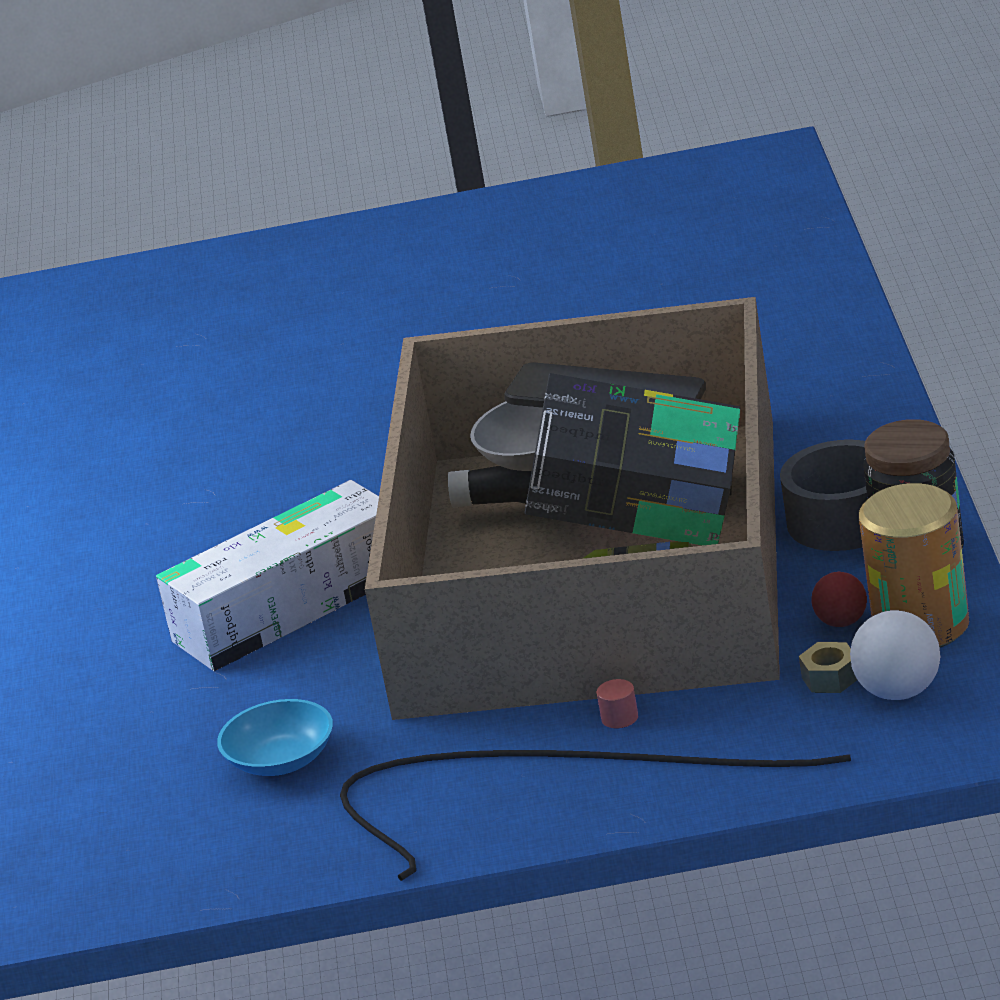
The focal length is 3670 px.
Need depth of the ball at (839, 599) from the camera. Answer: About 281 centimeters
Of the two, the spot at (972, 467) and the box at (271, 577), which one is farther back? Answer: The spot at (972, 467)
i need the depth for the bowl at (275, 736) Answer: About 283 centimeters
Distance of the spot at (915, 730) from the lens? Answer: About 271 centimeters
What's the straight distance from the bowl at (275, 736) over to the box at (271, 577)? Answer: About 16 centimeters
